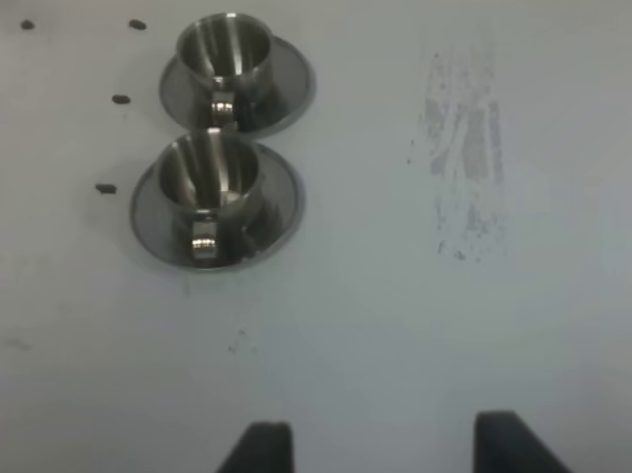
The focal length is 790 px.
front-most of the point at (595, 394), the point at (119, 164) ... the point at (595, 394)
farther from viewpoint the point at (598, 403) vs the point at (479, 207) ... the point at (479, 207)
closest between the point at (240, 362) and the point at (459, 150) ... the point at (240, 362)
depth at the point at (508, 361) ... 15.3 inches
